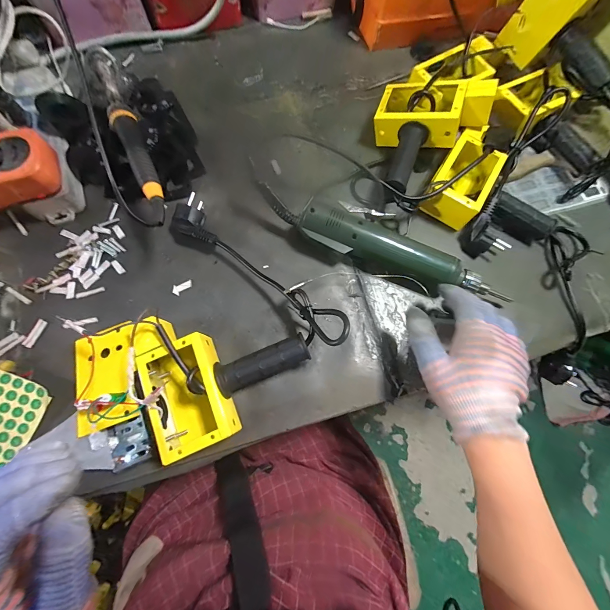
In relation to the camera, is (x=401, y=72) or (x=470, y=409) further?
(x=401, y=72)

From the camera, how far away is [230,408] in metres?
0.282

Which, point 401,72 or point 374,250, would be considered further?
point 401,72

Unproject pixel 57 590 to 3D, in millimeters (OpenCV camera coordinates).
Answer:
(-132, 152, 160)

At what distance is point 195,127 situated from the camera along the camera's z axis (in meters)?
0.396

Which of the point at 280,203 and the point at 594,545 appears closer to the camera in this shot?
the point at 280,203

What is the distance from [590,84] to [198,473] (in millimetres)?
731

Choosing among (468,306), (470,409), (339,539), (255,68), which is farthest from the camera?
(255,68)

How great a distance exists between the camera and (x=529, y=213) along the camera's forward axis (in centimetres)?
35.7

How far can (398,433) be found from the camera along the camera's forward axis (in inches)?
40.74

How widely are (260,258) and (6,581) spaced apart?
298mm

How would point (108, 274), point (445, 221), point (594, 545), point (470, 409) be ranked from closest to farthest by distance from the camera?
point (470, 409) → point (108, 274) → point (445, 221) → point (594, 545)

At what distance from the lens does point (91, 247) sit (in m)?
0.344

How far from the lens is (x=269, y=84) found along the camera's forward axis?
0.425 m

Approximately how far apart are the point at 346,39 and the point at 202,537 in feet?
2.368

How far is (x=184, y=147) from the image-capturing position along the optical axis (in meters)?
0.382

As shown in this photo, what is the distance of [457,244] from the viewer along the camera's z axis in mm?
376

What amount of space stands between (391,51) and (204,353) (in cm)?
53.0

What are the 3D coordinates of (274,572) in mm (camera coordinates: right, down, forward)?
(-29, 254, 283)

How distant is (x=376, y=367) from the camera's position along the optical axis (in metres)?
0.323

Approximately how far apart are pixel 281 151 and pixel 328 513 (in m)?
0.440

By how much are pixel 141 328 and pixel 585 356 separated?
1.329 m

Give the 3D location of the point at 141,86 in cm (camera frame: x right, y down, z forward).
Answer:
(-22.0, -29.3, 40.2)
